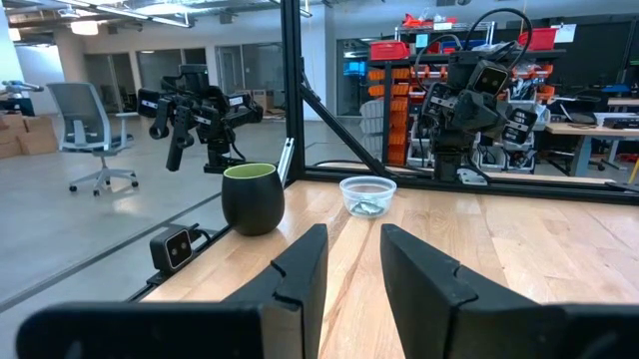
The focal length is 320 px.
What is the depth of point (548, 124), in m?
2.004
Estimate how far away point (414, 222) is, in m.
0.562
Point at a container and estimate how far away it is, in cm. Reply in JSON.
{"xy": [364, 199], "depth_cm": 59.0}
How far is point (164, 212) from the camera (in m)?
2.834
